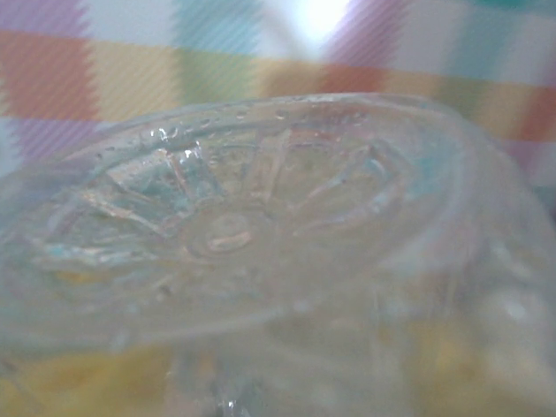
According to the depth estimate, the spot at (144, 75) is 38 centimeters from the camera.
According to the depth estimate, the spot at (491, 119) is 54 centimeters from the camera.
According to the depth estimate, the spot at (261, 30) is 39 centimeters from the camera.
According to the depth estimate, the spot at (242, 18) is 38 centimeters from the camera.
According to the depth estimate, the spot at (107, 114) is 40 centimeters from the camera.
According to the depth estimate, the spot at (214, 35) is 38 centimeters from the camera.
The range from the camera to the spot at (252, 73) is 41 centimeters.
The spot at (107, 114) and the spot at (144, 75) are 6 centimeters apart.
